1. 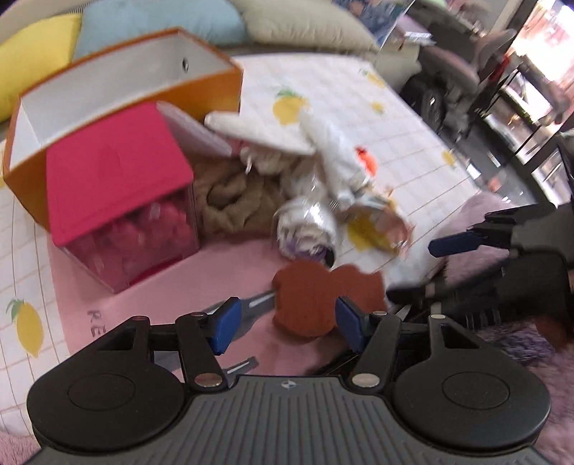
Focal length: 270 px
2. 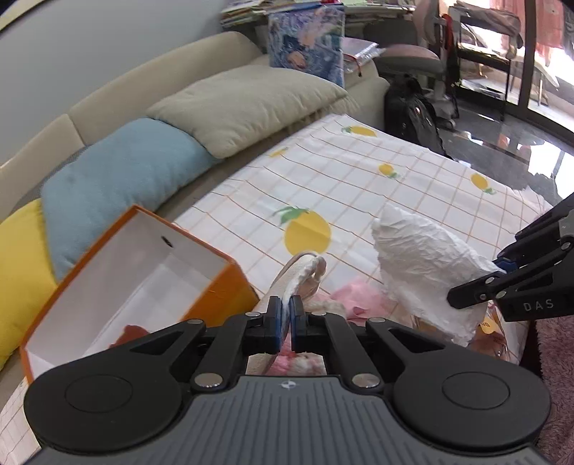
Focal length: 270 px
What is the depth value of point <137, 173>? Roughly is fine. 46 cm
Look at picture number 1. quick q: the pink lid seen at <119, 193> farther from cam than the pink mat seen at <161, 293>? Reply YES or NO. NO
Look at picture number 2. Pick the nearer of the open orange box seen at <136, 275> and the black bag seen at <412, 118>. The open orange box
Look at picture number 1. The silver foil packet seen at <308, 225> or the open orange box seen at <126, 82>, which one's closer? The silver foil packet
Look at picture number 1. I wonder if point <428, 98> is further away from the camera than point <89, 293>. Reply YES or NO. YES
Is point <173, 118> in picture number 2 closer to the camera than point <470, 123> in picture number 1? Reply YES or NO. YES
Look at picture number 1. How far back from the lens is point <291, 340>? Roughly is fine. 25 cm
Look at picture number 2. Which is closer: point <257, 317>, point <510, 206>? Point <257, 317>
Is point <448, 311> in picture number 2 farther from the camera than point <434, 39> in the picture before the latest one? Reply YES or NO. NO
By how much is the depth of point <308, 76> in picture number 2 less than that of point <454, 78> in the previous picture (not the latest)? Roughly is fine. 46 cm
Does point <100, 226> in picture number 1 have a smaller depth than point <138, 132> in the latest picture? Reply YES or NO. YES
